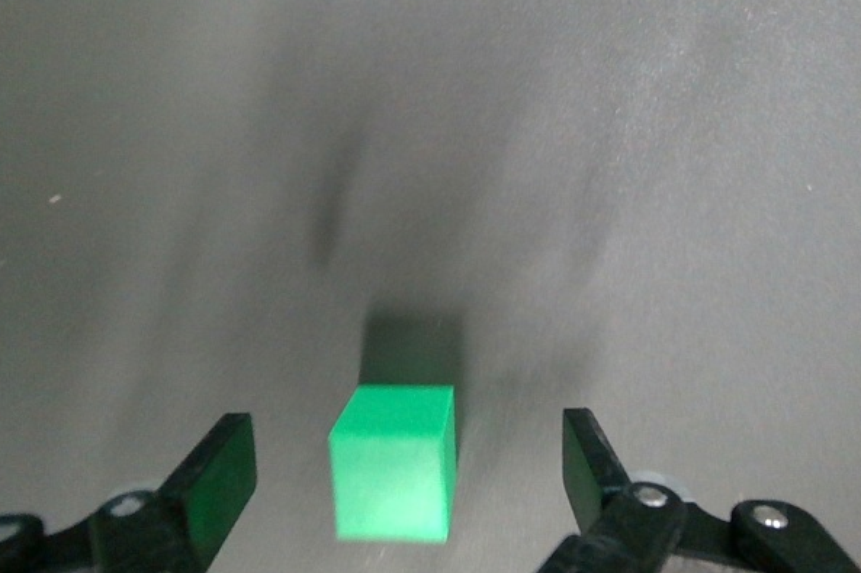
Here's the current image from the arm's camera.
(1) Camera frame question: should the TCP go up or down to point at the green cube seen at (394, 482)? Reply in plain English.
Solution: Down from the camera's view.
(2) Estimate the camera's range to the green cube seen at (394, 482). A rough figure will do. Reply in plain English.
Solution: 17 cm from the camera.
